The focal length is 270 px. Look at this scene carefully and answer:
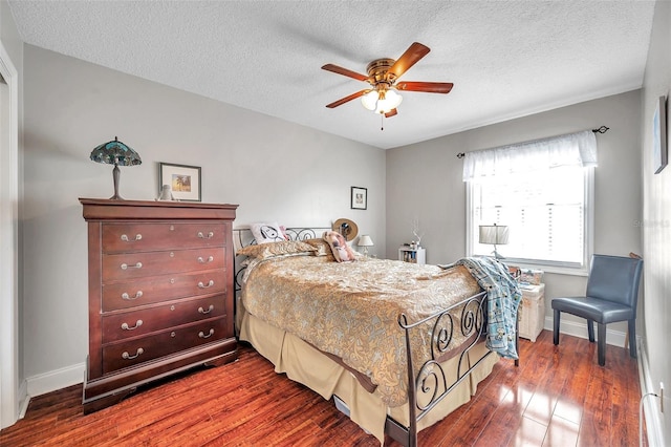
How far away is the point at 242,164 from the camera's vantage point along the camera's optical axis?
11.1ft

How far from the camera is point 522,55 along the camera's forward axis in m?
2.32

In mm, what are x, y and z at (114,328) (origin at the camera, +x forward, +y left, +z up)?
(2027, 1633, -780)

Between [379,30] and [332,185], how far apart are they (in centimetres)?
258

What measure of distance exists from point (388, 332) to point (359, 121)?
10.3 feet

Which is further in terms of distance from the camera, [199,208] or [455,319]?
[199,208]

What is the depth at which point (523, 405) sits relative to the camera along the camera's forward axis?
197 cm

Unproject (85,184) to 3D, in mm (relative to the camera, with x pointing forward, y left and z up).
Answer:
(2387, 2178, 342)

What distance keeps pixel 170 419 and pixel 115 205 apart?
1.54 metres

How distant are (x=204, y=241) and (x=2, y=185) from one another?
1.27m

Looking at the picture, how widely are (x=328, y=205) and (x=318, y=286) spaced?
2.44m

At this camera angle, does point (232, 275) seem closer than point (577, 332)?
Yes

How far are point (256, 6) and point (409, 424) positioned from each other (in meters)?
2.66

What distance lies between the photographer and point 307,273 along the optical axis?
2.53 metres

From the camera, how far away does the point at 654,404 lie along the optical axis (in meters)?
1.65

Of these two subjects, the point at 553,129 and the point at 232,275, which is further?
the point at 553,129

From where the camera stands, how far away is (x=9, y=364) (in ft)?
5.89

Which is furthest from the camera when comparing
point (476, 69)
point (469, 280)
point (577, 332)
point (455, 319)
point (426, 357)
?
point (577, 332)

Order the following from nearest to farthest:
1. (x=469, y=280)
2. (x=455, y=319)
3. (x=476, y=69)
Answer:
(x=455, y=319), (x=469, y=280), (x=476, y=69)

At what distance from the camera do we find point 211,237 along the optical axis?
2482mm

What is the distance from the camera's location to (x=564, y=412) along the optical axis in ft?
6.22

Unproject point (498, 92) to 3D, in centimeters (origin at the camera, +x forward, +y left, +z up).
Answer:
(299, -178, 143)

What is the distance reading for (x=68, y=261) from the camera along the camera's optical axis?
232 cm
